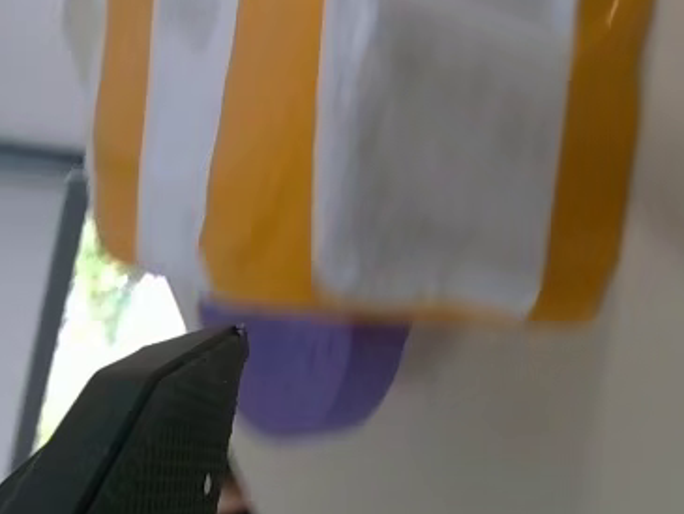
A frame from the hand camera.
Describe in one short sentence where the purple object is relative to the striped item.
The purple object is just under the striped item.
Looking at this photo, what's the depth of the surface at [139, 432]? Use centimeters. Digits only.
7.0
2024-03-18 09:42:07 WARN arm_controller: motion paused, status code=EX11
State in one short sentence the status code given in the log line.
The status code in the log line is EX11.
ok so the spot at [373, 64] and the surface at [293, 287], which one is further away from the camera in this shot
surface at [293, 287]
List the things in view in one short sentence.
In view are an orange and white striped item, a purple object with a rounded bottom, a black gripper finger, a pale surface, and a dark-framed window with greenery outside.
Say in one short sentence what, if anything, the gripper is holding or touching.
The black gripper finger overlaps the edge of the purple object in view, but it isn't clear whether it is touching or holding anything.
